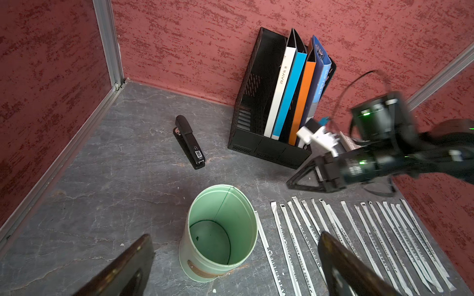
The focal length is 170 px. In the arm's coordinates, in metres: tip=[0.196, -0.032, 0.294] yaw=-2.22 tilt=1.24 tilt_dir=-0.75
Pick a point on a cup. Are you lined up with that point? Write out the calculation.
Cup: pixel (220, 235)
Going straight down, the gripper lands at: (186, 289)
Offset right in the picture: about 0.053 m
Offset up in the picture: about 0.086 m
Picture right, in the arm's axes = (cos(yaw), sin(yaw)) = (cos(-2.22), sin(-2.22)) = (-0.605, -0.797)
Picture up, in the arm's axes = (-sin(yaw), cos(yaw)) = (0.797, -0.605)
Move = offset right * picture right + offset up * picture up = 0.053 * (-0.605, -0.797) + 0.086 * (0.797, -0.605) = (0.036, -0.094) m
Target = tip + move = (0.196, -0.032) + (0.036, -0.094) = (0.232, -0.126) m
Distance to move = sqrt(0.036^2 + (-0.094)^2) = 0.101 m
Lined up (within 0.02 m)? 0.101 >= 0.02, so no
